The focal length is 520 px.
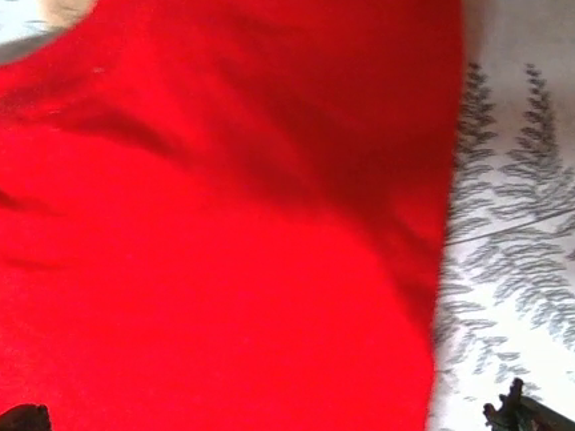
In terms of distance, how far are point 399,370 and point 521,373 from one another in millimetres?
31

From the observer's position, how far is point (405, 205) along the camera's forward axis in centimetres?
13.4

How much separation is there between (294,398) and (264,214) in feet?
0.193

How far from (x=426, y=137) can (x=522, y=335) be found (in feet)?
0.187

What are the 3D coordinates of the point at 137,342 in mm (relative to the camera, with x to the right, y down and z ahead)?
(-54, 46, 181)

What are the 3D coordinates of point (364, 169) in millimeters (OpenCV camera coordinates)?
(19, -12, 135)

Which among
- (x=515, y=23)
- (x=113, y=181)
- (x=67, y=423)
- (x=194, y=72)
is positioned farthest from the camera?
(x=67, y=423)

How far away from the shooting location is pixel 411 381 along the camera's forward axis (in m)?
0.143

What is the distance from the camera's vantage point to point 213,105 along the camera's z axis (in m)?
0.144

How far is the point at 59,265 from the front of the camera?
0.188m

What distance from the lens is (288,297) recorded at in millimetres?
151

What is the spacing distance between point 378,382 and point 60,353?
130 millimetres

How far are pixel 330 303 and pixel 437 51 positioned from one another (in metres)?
0.070

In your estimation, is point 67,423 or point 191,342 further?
point 67,423

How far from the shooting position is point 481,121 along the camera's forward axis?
0.129 metres

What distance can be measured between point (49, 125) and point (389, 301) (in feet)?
0.400

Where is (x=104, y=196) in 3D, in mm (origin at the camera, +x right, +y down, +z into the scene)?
(-60, -6, 168)

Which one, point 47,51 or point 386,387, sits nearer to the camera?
point 386,387

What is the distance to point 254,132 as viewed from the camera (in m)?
0.141

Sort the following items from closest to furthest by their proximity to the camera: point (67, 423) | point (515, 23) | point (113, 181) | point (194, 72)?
point (515, 23) < point (194, 72) < point (113, 181) < point (67, 423)

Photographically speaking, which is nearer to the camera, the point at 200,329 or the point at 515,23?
the point at 515,23

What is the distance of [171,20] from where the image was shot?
0.145m

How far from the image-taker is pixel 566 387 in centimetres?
13.2
